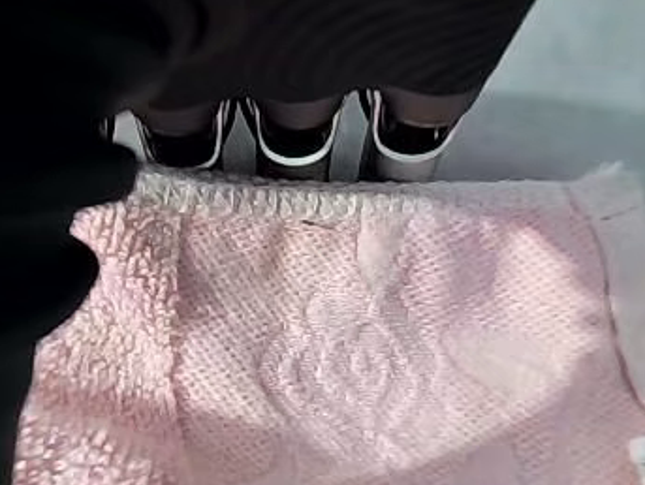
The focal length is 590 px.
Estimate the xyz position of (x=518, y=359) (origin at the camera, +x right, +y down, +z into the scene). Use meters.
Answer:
(0.043, 0.026, 0.136)

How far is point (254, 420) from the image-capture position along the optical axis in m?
0.104

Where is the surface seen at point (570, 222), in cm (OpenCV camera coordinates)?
(6.0, -0.4, 16.1)

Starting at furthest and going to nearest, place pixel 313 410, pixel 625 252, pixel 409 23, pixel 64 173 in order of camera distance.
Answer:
pixel 625 252
pixel 313 410
pixel 409 23
pixel 64 173

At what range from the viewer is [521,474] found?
121 mm

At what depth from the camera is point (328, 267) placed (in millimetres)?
130

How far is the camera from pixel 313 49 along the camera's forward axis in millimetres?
87

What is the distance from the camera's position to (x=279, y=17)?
0.264 feet

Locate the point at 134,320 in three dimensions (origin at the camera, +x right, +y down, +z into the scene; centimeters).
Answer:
(-3.5, 1.4, 10.8)

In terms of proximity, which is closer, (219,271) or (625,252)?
(219,271)

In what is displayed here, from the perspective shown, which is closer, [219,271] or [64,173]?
[64,173]

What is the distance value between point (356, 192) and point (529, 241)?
45 millimetres

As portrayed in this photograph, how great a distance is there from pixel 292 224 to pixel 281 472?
0.178 ft

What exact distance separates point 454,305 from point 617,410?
0.140 ft

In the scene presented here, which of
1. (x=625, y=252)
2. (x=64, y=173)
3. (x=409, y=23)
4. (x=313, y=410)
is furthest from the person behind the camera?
(x=625, y=252)

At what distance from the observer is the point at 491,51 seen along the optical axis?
0.319 ft

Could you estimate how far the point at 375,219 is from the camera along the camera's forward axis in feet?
0.463

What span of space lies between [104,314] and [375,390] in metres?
0.055

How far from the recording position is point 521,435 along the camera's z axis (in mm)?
126

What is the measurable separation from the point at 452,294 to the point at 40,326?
10.1 cm

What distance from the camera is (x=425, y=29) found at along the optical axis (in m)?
0.088
